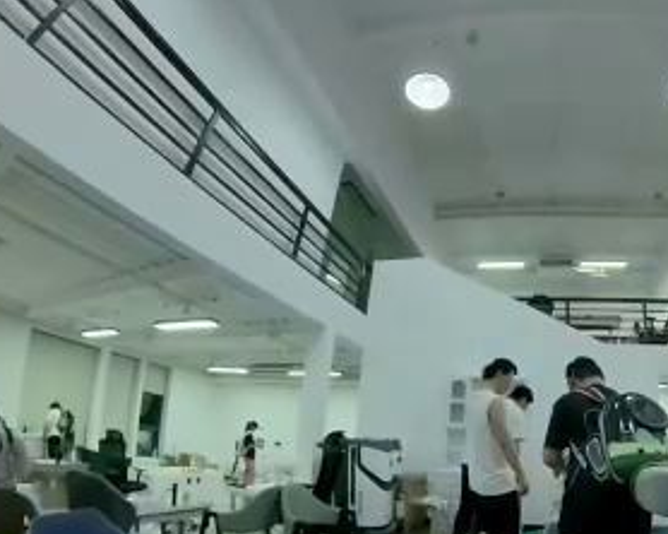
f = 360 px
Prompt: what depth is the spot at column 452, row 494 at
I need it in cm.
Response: 385.5 cm

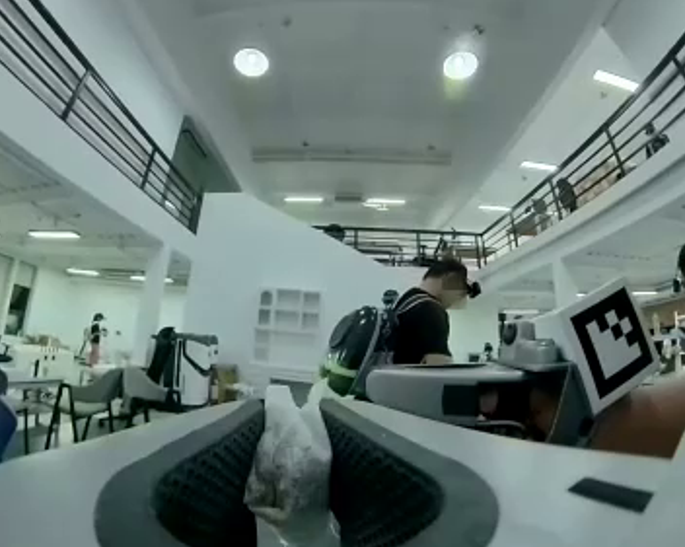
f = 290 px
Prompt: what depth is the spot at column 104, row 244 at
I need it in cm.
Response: 480.4 cm

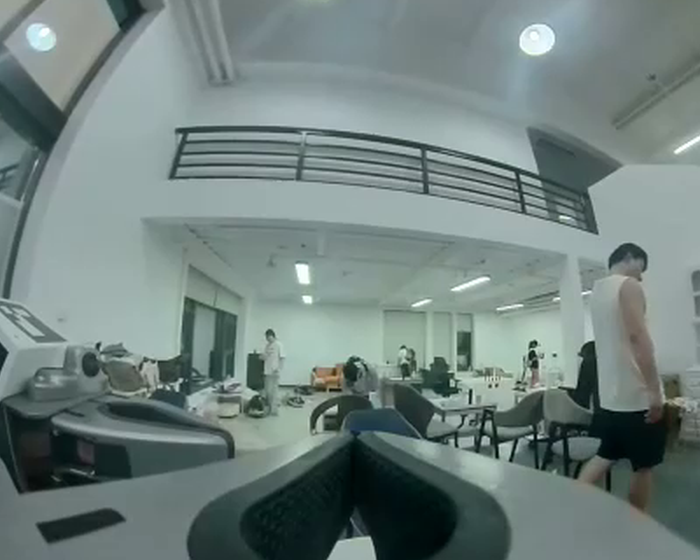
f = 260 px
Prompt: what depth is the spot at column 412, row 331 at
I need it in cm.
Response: 734.3 cm

